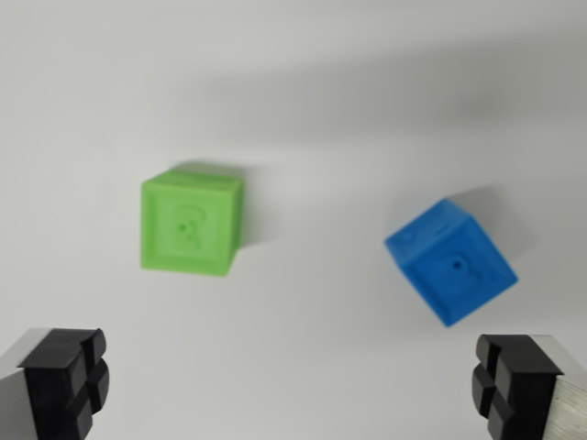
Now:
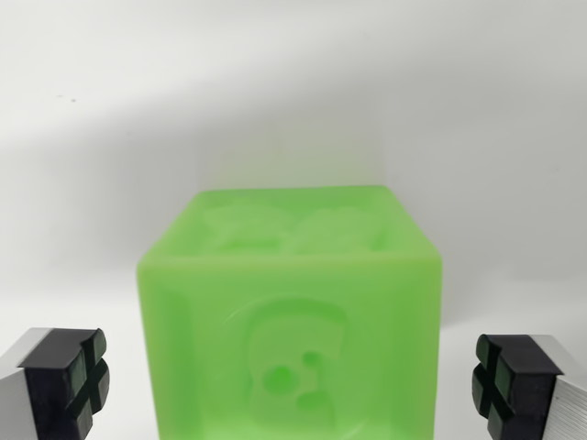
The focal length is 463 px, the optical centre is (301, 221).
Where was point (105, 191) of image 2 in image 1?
[129, 164]
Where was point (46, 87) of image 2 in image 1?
[113, 121]
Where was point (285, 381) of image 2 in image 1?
[182, 230]
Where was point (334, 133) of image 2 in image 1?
[222, 154]
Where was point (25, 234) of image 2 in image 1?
[93, 178]
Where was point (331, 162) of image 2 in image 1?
[221, 165]
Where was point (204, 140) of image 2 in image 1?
[172, 150]
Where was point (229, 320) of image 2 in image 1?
[166, 206]
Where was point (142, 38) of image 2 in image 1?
[153, 109]
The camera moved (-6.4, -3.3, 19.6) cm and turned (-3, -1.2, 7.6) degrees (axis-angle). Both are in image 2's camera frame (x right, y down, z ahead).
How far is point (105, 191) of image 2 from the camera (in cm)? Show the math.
In image 1: (129, 164)
Lens distortion: small
Corrected for the turn = (129, 164) rotated by (3, 1.2, -7.6) degrees = (131, 162)
Disparity in y = 162 - 191 = -29 px
Pixels from centre = 162 - 221 = -59 px
Depth = (focal length * move down - pixels from centre * move ahead) / disparity = (463 * (-3.3) - (-59) * 19.6) / (-29) = (-1527.9 - (-1156.4)) / (-29) = -371.5 / (-29) = 12.8 cm
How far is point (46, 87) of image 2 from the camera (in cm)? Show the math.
In image 1: (113, 121)
Lens distortion: small
Corrected for the turn = (113, 121) rotated by (3, 1.2, -7.6) degrees = (109, 122)
Disparity in x = 109 - 46 = 63 px
Pixels from centre = 109 - 301 = -192 px
Depth = (focal length * move right - pixels from centre * move ahead) / disparity = (463 * (-6.4) - (-192) * 19.6) / 63 = (-2963.2 - (-3763.2)) / 63 = 800 / 63 = 12.7 cm
